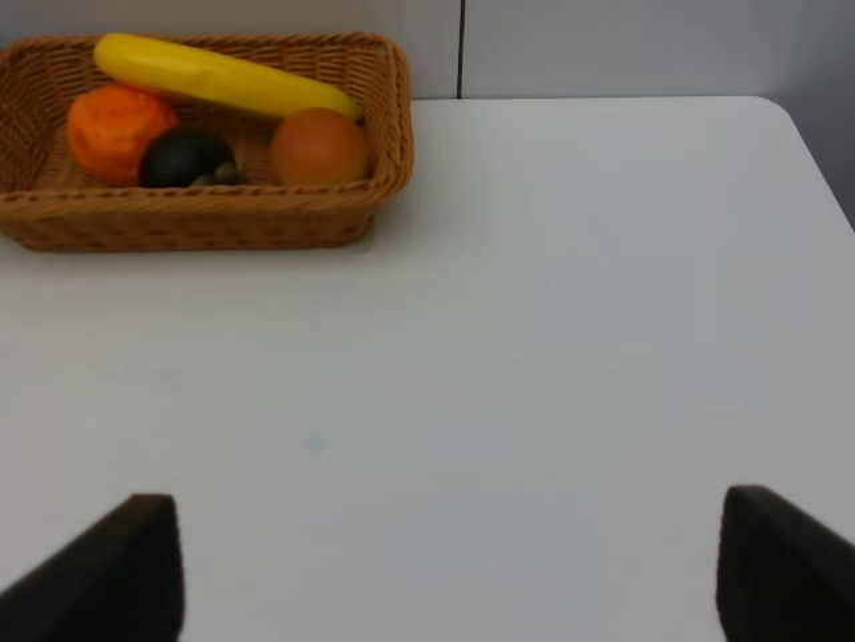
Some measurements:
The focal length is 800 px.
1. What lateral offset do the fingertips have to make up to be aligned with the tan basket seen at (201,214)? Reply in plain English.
Taken left-right from the claw, the tan basket seen at (201,214) is located 14.0 cm left.
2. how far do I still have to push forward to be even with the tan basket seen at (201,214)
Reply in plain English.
To be level with the tan basket seen at (201,214), the gripper must still advance 38.1 cm.
